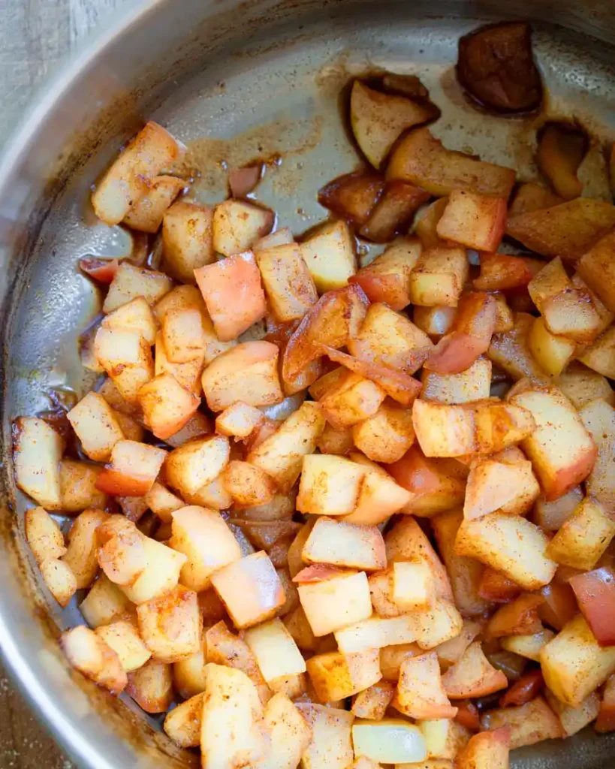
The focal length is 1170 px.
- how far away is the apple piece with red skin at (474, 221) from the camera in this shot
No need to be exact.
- About 12 in
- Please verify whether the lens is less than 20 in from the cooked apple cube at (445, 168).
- Yep
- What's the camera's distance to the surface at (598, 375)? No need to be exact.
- About 12 in
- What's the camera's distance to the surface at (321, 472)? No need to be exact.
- About 11 in
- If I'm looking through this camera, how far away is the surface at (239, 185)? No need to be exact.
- About 12 in
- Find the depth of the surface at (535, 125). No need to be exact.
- About 12 in
